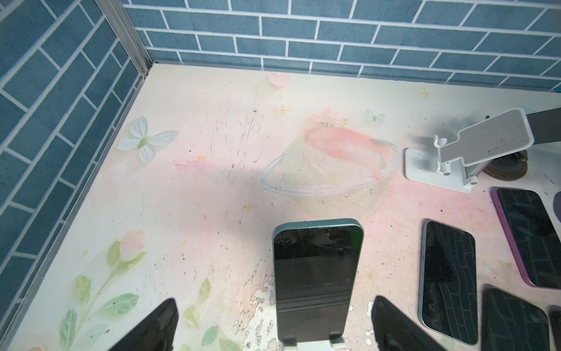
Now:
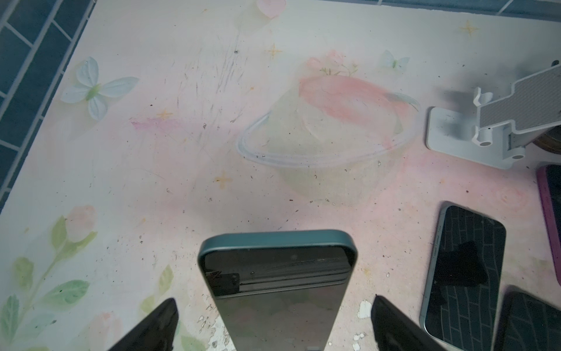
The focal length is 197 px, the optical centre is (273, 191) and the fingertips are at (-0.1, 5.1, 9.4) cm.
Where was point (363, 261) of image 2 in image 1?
[367, 269]
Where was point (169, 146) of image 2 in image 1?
[205, 182]
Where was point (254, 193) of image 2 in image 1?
[275, 217]
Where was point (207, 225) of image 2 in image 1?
[238, 243]
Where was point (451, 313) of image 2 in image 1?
[441, 307]
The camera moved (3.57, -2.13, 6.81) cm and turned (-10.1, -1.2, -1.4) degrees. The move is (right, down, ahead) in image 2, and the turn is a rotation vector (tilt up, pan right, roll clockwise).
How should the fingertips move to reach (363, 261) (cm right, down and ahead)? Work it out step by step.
Match in image 1: (367, 269)
Lens distortion: small, but non-square pixels can throw off triangulation
Depth by eye ~ 24.2 cm
Right of the camera ~ 11.1 cm
Down from the camera ~ 8.0 cm
From the fingertips = (right, down, depth) - fingertips = (11.1, 8.0, 24.2) - (-0.1, 5.1, 9.4) = (11.2, 2.9, 14.8) cm
Between the fingers? no
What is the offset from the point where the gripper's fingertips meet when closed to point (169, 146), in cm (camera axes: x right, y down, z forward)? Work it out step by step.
Match in image 1: (205, 182)
Lens distortion: small
Without the rotation = (205, 182) rotated by (10.1, 1.2, 1.4) degrees = (209, 145)
Shift in x = 209 - 169 = 40 px
Pixels from centre = 209 - 273 = -64 px
Depth = (focal length * move right - pixels from centre * move ahead) / shift = (197 * 3.57 - (-64) * 6.81) / 40 = (703.29 - (-435.84)) / 40 = 1139.13 / 40 = 28.5 cm
Right of the camera ~ -14.9 cm
Down from the camera ~ -6.1 cm
From the fingertips = (right, down, depth) - fingertips = (-14.9, -6.1, 28.5) - (-0.1, 5.1, 9.4) = (-14.8, -11.2, 19.1) cm
Between the fingers? no
